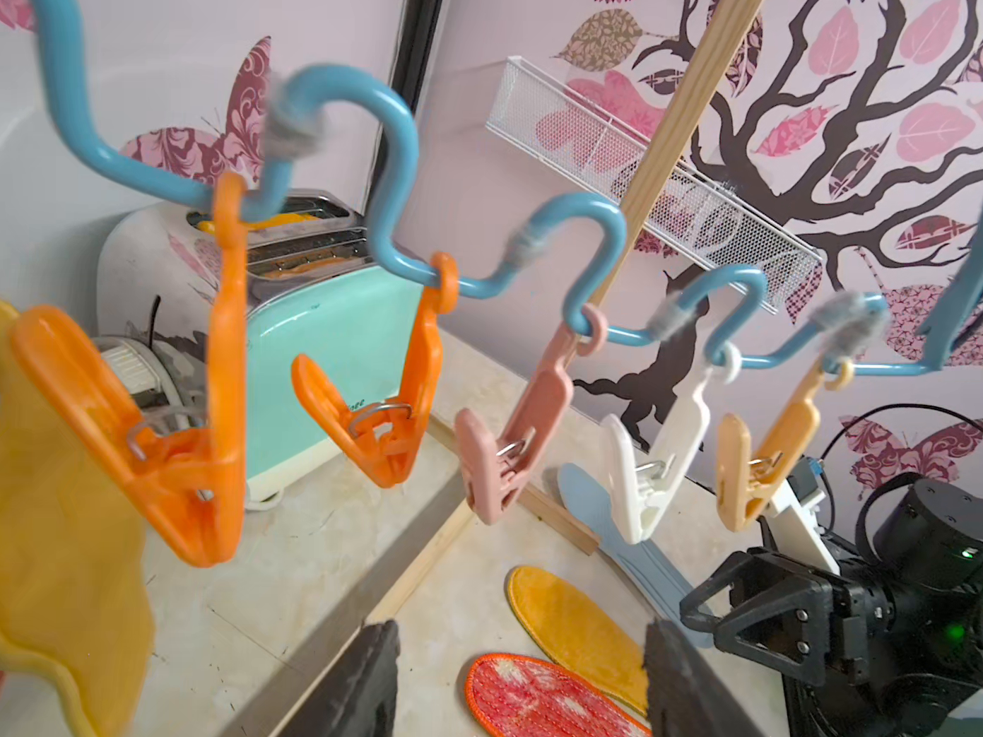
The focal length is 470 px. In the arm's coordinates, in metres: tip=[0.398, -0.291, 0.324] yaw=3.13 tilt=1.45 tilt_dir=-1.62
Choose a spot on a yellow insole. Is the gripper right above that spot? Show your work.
Yellow insole: at (562, 618)
Going straight down, the gripper lands: below the picture
Offset right in the picture: about 0.164 m
Offset up in the picture: about 0.212 m
Picture right, in the arm's axes = (cos(yaw), sin(yaw)) = (cos(3.13), sin(3.13)) = (-1.000, 0.012)
Picture up, in the arm's axes = (-sin(yaw), cos(yaw)) = (-0.012, -1.000)
Move = offset right * picture right + offset up * picture up = 0.164 * (-1.000, 0.012) + 0.212 * (-0.012, -1.000) = (-0.167, -0.210) m
New position = tip + move = (0.398, -0.291) + (-0.167, -0.210) = (0.231, -0.501) m
Length of the move = sqrt((-0.167)^2 + (-0.210)^2) = 0.268 m
Lined up (within 0.02 m)? 0.268 >= 0.02, so no
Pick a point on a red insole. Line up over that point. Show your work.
Red insole: at (543, 712)
Going straight down, the gripper lands: below the picture
Offset right in the picture: about 0.140 m
Offset up in the picture: about 0.130 m
Picture right, in the arm's axes = (cos(yaw), sin(yaw)) = (cos(3.13), sin(3.13)) = (-1.000, 0.012)
Picture up, in the arm's axes = (-sin(yaw), cos(yaw)) = (-0.012, -1.000)
Move = offset right * picture right + offset up * picture up = 0.140 * (-1.000, 0.012) + 0.130 * (-0.012, -1.000) = (-0.142, -0.128) m
New position = tip + move = (0.398, -0.291) + (-0.142, -0.128) = (0.256, -0.419) m
Length of the move = sqrt((-0.142)^2 + (-0.128)^2) = 0.191 m
Already lined up (within 0.02 m)? 0.191 >= 0.02, so no
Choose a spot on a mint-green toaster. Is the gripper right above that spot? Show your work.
Mint-green toaster: at (331, 309)
Going straight down, the gripper lands: below the picture
Offset right in the picture: about -0.114 m
Offset up in the picture: about 0.302 m
Picture right, in the arm's axes = (cos(yaw), sin(yaw)) = (cos(3.13), sin(3.13)) = (-1.000, 0.012)
Picture up, in the arm's axes = (-sin(yaw), cos(yaw)) = (-0.012, -1.000)
Move = offset right * picture right + offset up * picture up = -0.114 * (-1.000, 0.012) + 0.302 * (-0.012, -1.000) = (0.110, -0.303) m
New position = tip + move = (0.398, -0.291) + (0.110, -0.303) = (0.508, -0.594) m
Length of the move = sqrt(0.110^2 + (-0.303)^2) = 0.322 m
Lined up (within 0.02 m)? 0.322 >= 0.02, so no
